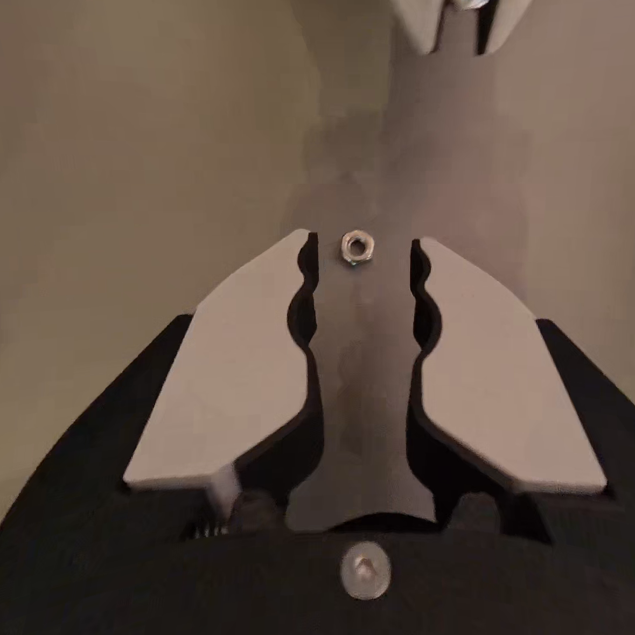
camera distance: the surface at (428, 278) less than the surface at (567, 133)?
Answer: yes
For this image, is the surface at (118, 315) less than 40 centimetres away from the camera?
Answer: yes
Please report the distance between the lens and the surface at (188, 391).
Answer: 8.2 centimetres
